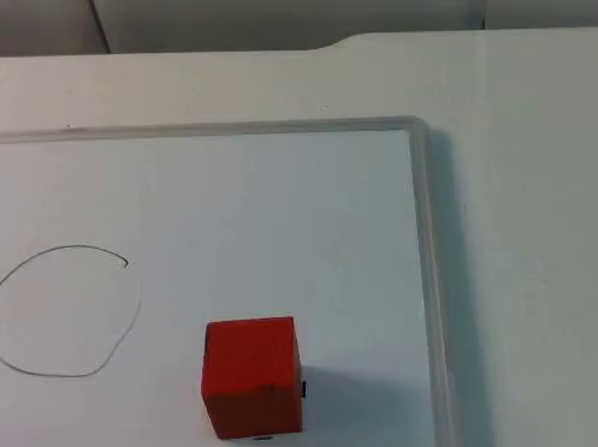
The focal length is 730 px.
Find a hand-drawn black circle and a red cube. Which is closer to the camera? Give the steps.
Hand-drawn black circle: at (66, 314), depth ≈ 48.9 cm
Red cube: at (253, 377), depth ≈ 38.5 cm
Depths: 38.5 < 48.9
Answer: red cube
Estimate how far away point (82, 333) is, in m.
0.479
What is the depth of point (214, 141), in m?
0.613
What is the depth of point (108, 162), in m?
0.597
